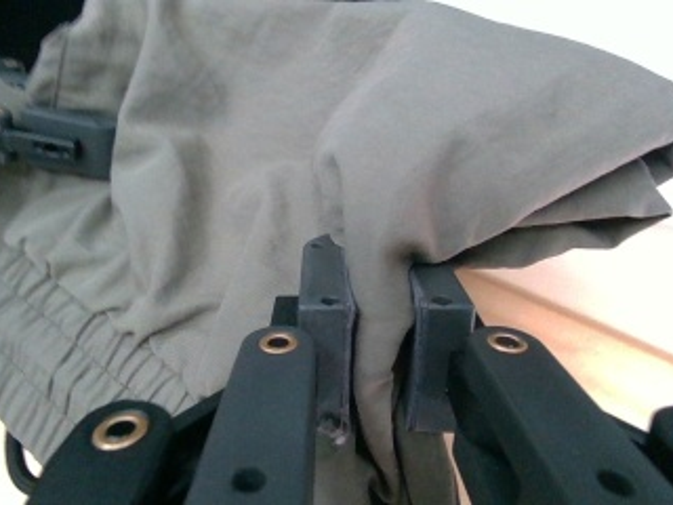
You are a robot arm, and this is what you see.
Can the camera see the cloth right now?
yep
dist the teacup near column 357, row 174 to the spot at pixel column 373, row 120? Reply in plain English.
I can't find the teacup in this picture.
